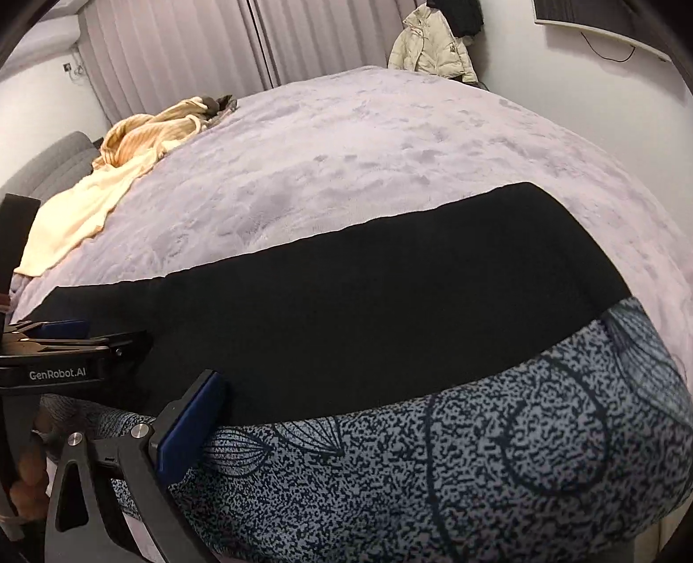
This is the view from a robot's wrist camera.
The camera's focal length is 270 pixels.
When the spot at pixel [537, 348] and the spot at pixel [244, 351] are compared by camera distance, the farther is the spot at pixel [244, 351].
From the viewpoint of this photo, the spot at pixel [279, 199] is 8 inches away.
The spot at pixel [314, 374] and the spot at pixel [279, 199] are 6 inches apart.
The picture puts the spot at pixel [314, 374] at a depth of 4 inches.
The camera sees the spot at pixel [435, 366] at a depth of 3 inches.
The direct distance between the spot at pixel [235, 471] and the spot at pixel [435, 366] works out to 3 inches.
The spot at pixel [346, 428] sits 3 inches from the camera.
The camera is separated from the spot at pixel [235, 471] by 3 inches.
